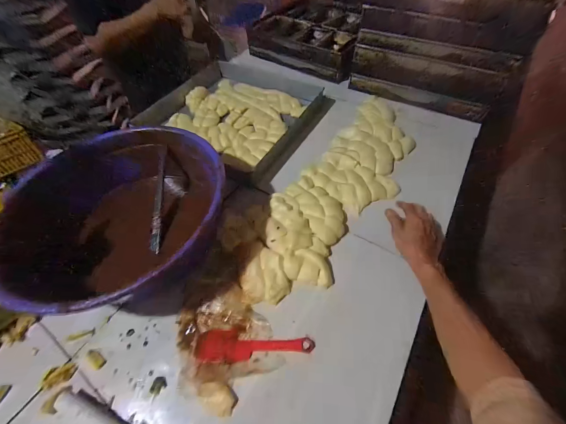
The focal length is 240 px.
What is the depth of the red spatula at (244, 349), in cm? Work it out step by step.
Edges: (194, 347), (315, 346)
Real span ≈ 21.0 cm
Span in pixels = sqrt((315 - 194)^2 + (347 - 346)^2) = 121 px
Distance from the camera = focal length * real span / span in pixels = 240 * 21.0 / 121 = 41.7 cm
